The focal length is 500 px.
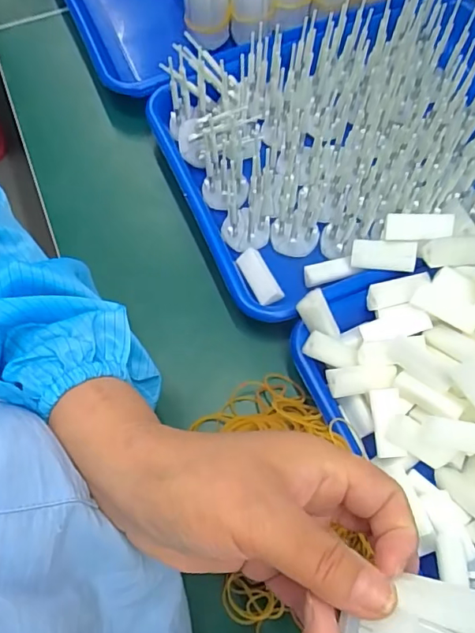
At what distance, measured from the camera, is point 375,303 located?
36.1 centimetres

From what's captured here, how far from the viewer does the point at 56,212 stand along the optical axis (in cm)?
45.6

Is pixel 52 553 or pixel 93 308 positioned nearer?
pixel 52 553

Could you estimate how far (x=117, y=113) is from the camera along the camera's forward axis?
1.612 feet

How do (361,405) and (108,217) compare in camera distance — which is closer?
(361,405)

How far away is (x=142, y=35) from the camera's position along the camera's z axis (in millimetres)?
544

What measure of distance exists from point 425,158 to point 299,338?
189mm

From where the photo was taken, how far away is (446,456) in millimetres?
317

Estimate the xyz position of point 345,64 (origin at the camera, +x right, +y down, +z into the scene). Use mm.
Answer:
(92, -214, 455)

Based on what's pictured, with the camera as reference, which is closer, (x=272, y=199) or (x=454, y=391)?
(x=454, y=391)

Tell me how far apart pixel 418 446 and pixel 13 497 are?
0.786 feet

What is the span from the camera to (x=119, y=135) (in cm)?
47.8

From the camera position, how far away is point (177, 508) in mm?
188

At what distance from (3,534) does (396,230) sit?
315mm

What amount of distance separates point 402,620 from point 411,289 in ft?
0.773

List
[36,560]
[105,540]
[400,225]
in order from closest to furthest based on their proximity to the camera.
[36,560]
[105,540]
[400,225]

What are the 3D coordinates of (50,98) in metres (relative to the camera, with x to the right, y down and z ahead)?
(-0.183, -0.211, 0.506)

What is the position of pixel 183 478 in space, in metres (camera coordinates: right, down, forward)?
(-0.021, 0.064, 0.191)

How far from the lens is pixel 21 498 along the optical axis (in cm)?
18.9

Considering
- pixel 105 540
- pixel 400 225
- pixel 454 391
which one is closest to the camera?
pixel 105 540

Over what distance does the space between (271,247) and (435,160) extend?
0.488 feet

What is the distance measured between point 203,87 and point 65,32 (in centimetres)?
19.4

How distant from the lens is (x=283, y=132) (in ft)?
1.494
